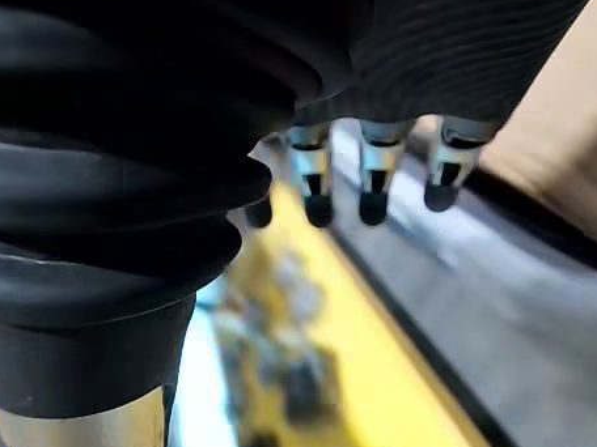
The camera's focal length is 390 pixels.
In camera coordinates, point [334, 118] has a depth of 4 inches.
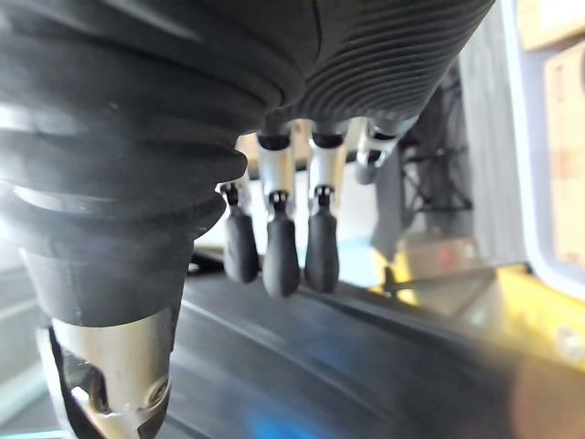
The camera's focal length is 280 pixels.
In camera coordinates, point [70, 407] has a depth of 2 inches.
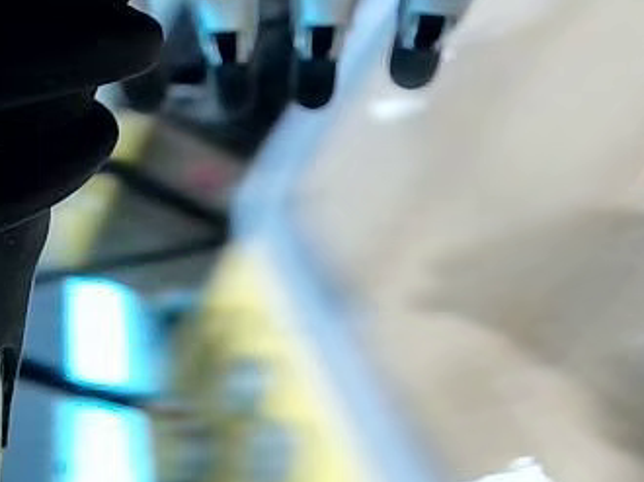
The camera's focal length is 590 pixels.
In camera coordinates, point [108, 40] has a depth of 2 inches.
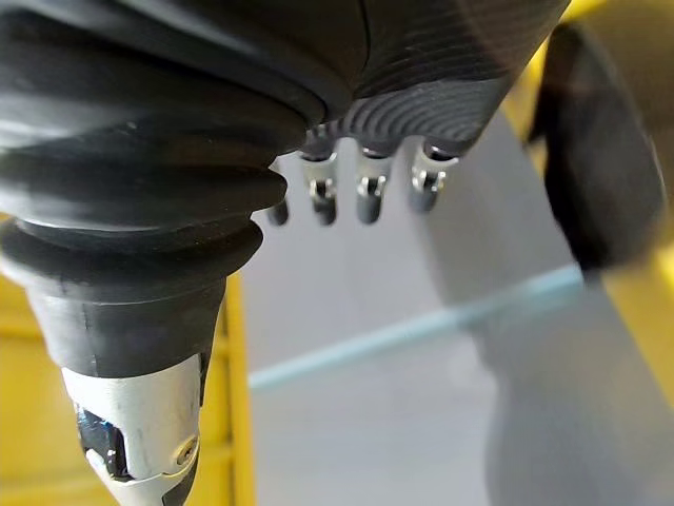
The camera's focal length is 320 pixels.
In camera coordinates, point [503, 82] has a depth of 3 inches.
